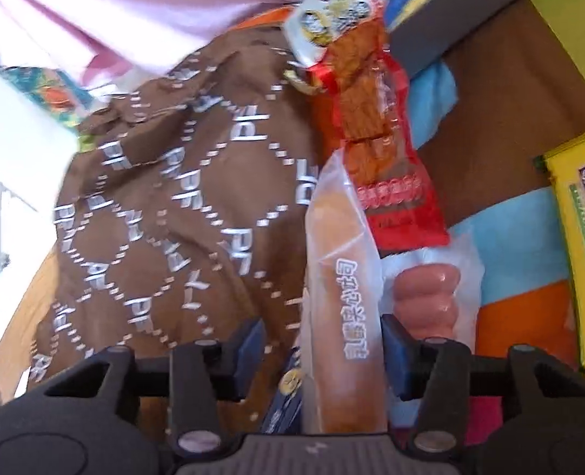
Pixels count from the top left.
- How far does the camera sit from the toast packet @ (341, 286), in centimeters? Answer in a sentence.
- Along the camera's viewing axis, the toast packet @ (341, 286) is 13.2 cm out.
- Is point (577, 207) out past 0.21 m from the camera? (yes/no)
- No
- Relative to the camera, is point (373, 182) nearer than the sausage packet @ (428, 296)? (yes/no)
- No
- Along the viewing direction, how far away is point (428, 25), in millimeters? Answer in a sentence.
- Point (428, 25) is at a depth of 187 mm.
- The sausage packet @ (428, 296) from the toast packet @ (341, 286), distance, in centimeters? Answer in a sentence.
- The toast packet @ (341, 286) lies at a distance from the sausage packet @ (428, 296) of about 5.0 cm.
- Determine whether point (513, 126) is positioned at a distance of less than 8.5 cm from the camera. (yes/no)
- No
